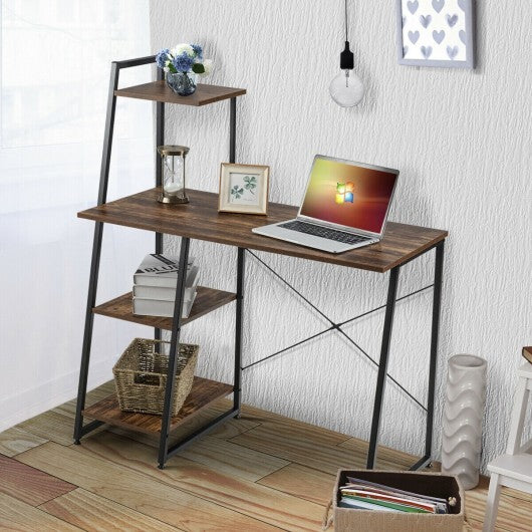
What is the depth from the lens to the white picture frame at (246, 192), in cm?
292.0
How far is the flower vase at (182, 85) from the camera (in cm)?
288.9
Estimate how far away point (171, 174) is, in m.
2.977
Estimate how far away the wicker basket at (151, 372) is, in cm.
306.4
